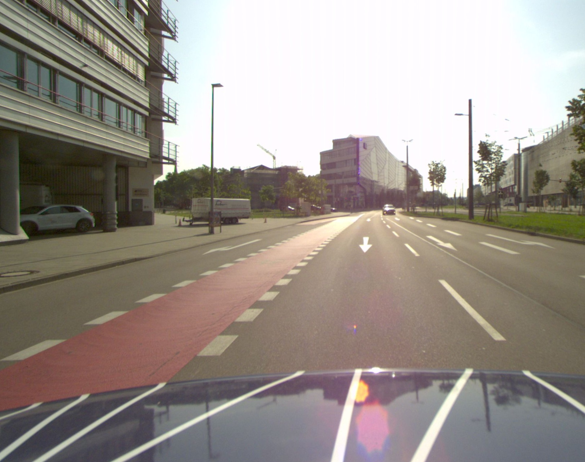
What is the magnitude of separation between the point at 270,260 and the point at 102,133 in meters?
13.4

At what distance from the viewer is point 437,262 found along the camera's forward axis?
849 centimetres

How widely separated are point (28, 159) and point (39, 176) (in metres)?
3.06

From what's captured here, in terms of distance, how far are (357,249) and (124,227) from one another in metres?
20.1

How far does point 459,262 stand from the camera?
8384 mm

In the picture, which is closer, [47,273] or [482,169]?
[47,273]

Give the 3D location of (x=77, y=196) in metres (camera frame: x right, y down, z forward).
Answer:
(-14.02, -2.50, 25.62)

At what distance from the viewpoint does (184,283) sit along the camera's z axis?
7960mm

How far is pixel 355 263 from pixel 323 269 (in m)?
1.06

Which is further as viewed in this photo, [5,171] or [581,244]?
[5,171]

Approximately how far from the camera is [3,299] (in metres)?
7.58

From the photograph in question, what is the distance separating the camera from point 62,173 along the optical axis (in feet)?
82.8

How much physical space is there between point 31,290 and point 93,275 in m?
1.52

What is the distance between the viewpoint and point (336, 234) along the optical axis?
59.2ft

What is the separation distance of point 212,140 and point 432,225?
15.2 m

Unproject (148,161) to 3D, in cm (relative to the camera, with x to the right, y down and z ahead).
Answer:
(-1016, -522, 2669)

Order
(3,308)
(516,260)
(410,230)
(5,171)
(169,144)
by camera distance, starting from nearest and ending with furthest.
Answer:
(3,308) → (516,260) → (5,171) → (410,230) → (169,144)

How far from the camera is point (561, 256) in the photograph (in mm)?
8175

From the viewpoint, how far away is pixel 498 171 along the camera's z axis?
20.0 metres

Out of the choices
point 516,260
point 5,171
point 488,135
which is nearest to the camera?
point 516,260

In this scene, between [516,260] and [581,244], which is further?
[581,244]

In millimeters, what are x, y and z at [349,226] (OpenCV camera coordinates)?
(4473, -310, 24139)

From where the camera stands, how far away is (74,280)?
29.5 feet
